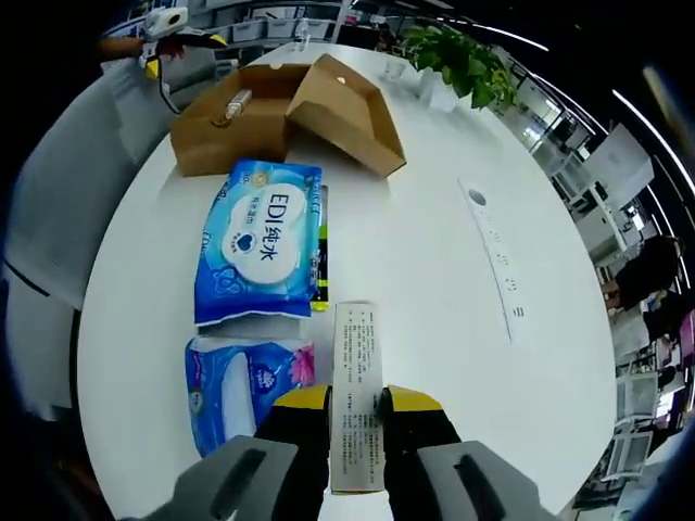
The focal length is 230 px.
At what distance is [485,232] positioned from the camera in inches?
12.67

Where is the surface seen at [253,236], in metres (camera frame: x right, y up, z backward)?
(-0.093, 0.038, -0.188)

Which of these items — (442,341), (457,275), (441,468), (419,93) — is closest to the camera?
(441,468)

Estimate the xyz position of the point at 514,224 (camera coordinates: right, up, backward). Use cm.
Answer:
(30.6, 10.8, -36.5)

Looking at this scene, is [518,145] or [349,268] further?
[518,145]

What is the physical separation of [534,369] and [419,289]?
0.23 m

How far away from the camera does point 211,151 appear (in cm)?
20.9

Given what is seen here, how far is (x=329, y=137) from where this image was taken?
0.726 feet

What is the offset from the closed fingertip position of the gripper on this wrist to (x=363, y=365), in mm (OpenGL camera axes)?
(-8, 7, 6)

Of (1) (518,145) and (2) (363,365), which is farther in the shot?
(1) (518,145)

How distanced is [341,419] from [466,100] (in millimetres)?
1314

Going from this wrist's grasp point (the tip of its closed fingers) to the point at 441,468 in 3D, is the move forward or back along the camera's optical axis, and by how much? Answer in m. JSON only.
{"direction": "back", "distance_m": 0.083}

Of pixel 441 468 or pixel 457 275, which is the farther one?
pixel 457 275

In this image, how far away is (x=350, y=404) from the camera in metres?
0.10

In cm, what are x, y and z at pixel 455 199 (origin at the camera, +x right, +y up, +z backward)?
(16.0, 13.1, -33.5)

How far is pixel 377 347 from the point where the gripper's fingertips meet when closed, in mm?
15

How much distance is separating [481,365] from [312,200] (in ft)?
0.85

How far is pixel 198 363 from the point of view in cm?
11.9

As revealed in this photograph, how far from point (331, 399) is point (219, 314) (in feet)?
0.36

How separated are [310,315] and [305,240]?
6.8 cm

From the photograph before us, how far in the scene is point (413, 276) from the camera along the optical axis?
0.25m

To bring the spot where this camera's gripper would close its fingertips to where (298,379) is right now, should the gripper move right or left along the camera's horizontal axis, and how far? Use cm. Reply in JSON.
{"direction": "left", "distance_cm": 5.1}

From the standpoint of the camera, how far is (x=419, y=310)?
23.5 centimetres

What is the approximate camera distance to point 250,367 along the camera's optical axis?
0.12m

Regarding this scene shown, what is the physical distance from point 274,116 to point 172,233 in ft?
0.57

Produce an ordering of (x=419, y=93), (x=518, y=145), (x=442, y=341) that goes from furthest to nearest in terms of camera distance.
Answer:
(x=518, y=145) → (x=419, y=93) → (x=442, y=341)

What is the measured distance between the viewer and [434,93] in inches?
19.42
